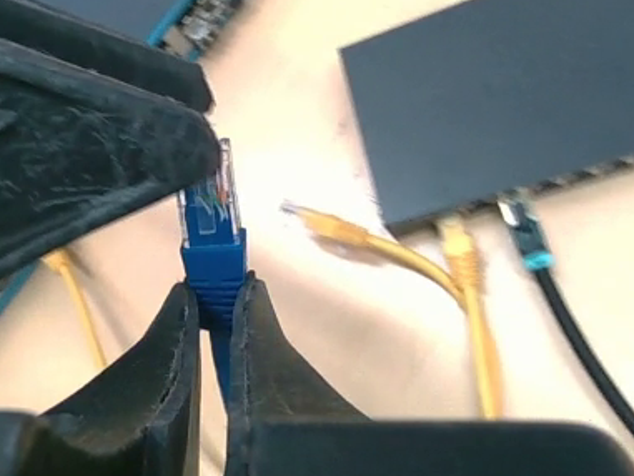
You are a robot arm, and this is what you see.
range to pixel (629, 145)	28 cm.
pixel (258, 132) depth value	36 cm.
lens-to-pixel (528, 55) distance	30 cm.
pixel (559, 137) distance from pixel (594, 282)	6 cm.
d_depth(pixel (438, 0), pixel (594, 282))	6 cm.
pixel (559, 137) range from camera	29 cm.
